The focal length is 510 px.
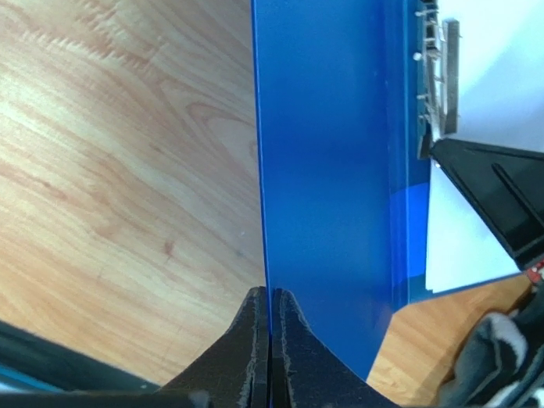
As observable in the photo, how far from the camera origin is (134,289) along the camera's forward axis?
0.310 m

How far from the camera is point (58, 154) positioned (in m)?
0.272

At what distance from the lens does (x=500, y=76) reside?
0.336 meters

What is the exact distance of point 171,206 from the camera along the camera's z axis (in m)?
0.300

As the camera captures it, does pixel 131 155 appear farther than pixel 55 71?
Yes

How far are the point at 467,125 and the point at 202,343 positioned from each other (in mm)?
229

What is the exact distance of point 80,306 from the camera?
30.3cm

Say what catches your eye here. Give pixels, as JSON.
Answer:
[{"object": "folder", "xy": [319, 128]}]

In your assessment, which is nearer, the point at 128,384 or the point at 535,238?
the point at 535,238

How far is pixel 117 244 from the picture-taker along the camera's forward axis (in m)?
0.298

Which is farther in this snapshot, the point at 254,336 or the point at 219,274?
the point at 219,274

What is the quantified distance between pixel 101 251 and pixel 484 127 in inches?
10.29

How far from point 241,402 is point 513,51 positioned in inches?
13.15

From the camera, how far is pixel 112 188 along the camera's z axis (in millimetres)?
286

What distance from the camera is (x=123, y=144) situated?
281 millimetres

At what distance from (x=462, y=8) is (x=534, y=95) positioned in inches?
3.40

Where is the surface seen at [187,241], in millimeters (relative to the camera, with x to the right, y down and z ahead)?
(-52, 24, 310)

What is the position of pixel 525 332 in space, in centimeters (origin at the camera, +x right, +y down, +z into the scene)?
(19.9, 10.1, 38.9)
